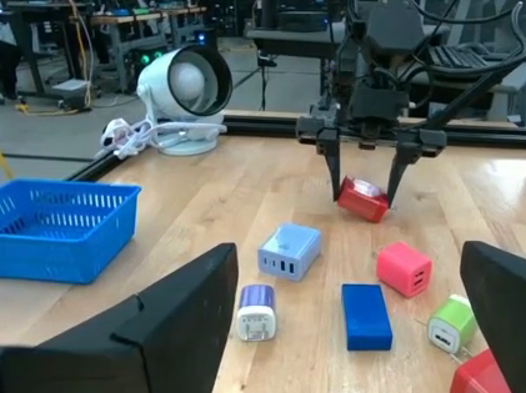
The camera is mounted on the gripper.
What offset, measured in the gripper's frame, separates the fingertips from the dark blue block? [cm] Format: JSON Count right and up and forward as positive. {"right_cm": 3.4, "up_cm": -15.5, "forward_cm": 17.4}
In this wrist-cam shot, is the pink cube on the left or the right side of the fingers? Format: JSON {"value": "right"}
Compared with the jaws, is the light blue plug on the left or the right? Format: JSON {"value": "left"}
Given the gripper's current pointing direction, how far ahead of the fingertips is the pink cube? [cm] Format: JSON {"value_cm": 21.6}
